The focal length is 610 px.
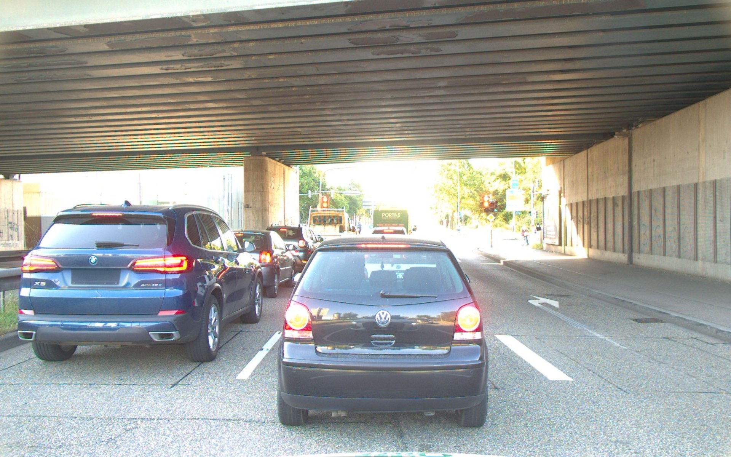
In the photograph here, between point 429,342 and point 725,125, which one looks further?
point 725,125

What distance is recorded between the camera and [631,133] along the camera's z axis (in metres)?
21.7

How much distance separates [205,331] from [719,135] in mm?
14067

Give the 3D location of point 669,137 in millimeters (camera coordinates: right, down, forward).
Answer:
(8954, -2497, 18500)

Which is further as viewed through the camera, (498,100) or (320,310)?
(498,100)

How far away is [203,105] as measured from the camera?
18488 millimetres

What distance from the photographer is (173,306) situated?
6.28 m

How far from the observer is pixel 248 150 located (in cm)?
3106

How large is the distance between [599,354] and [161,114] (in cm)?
1644

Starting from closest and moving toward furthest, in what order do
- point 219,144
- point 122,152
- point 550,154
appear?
point 219,144, point 122,152, point 550,154

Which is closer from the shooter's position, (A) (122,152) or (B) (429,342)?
(B) (429,342)

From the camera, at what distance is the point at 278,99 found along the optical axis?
58.6 ft

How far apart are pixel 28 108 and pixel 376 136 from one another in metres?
12.8

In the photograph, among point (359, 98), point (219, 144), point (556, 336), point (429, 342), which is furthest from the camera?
point (219, 144)

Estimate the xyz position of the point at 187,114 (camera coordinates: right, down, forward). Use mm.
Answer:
(-5933, -3389, 19768)

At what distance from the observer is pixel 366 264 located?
4.63 metres

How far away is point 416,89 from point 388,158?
1850 centimetres

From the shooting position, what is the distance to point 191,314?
6355mm

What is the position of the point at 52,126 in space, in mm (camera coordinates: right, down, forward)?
(-11381, -3346, 21931)

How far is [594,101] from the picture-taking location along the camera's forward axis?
19.3 metres

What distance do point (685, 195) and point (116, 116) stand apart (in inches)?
698

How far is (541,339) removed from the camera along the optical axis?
875 centimetres

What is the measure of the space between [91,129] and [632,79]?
1849 centimetres
